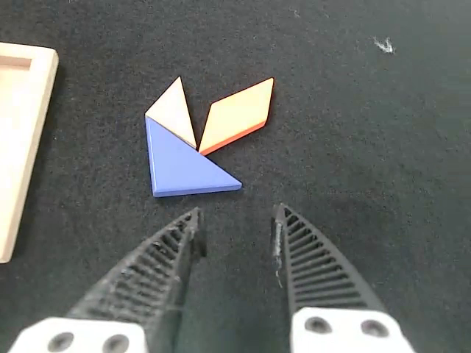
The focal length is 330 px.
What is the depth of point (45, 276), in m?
0.151
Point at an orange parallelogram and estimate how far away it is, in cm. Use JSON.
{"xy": [237, 113], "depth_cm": 20.5}
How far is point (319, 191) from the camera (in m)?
0.199
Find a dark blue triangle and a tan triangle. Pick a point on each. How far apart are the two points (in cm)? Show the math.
Dark blue triangle: at (180, 165), depth ≈ 18.3 cm
Tan triangle: at (175, 110), depth ≈ 20.0 cm
Gap across the image ≈ 3.4 cm
Depth gap = 20.0 − 18.3 = 1.7 cm
Distance = √(gap across the image² + depth gap²) = √(3.4² + 1.7²) = 3.8 cm
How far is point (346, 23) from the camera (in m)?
0.276
